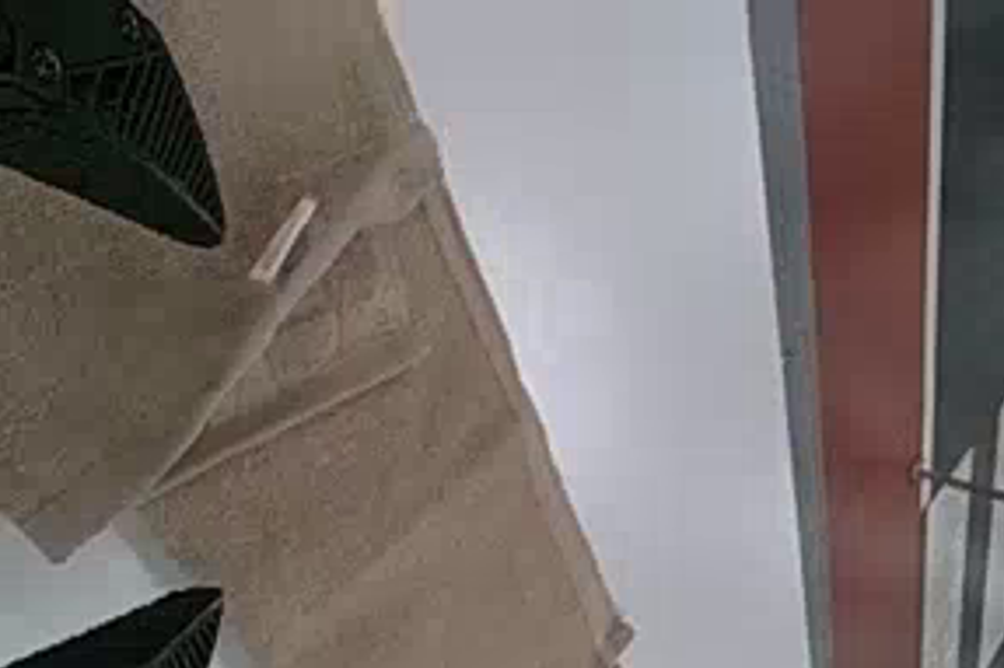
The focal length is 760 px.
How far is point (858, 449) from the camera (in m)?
2.668
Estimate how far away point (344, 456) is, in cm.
30.0
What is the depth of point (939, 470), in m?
3.301
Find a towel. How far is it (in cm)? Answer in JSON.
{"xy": [271, 400], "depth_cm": 27.3}
